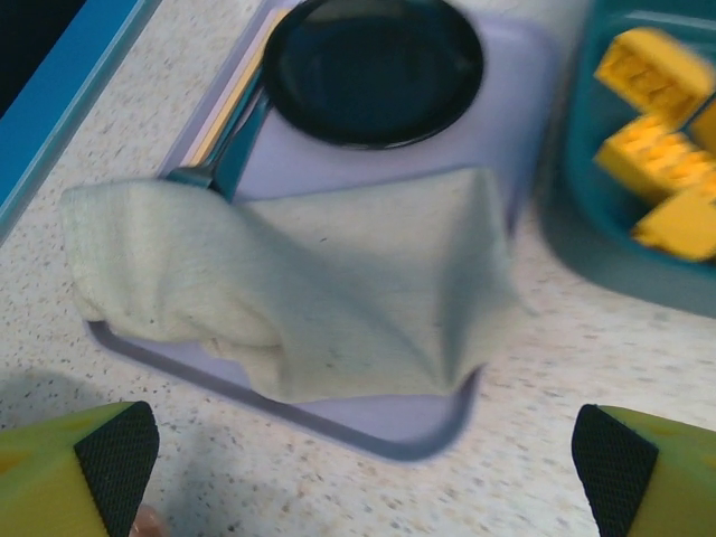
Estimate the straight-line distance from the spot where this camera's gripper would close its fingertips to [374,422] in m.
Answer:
0.13

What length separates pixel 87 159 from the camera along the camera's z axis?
0.30 meters

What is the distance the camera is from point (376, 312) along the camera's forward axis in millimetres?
220

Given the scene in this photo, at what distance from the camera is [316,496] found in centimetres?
21.1

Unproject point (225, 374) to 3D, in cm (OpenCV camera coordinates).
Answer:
(-7.1, 5.7, 23.3)

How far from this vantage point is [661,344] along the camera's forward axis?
0.754ft

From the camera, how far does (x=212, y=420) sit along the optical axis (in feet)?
0.75

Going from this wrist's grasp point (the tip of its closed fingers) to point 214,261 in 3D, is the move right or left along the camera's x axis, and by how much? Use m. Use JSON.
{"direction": "left", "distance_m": 0.071}

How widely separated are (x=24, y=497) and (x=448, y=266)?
0.20m

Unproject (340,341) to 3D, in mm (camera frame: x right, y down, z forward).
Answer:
(-8, 34, 202)

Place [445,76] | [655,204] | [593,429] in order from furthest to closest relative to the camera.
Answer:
[445,76] → [655,204] → [593,429]

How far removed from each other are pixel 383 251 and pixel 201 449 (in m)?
0.14

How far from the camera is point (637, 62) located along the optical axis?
27.4 centimetres

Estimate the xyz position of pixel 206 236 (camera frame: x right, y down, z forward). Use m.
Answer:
(-0.076, -0.016, 0.218)

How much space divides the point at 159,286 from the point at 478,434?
17.5cm

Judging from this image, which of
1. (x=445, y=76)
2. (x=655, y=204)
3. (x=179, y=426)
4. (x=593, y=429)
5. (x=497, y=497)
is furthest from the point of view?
(x=445, y=76)

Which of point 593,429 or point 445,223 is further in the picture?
point 445,223

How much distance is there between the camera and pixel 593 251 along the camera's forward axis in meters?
0.21

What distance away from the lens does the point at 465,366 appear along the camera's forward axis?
207 millimetres

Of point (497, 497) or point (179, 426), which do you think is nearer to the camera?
point (497, 497)

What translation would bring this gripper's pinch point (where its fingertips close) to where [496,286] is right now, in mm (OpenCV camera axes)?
(61, -26, 103)

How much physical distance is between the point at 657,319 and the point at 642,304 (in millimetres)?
10

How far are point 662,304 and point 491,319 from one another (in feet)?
0.36

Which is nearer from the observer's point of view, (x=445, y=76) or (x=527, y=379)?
(x=527, y=379)

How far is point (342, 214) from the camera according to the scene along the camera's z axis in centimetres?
25.0

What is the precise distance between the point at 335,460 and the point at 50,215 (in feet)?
0.79

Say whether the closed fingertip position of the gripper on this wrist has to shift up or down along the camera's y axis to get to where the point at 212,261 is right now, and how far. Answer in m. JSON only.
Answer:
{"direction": "up", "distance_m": 0.037}
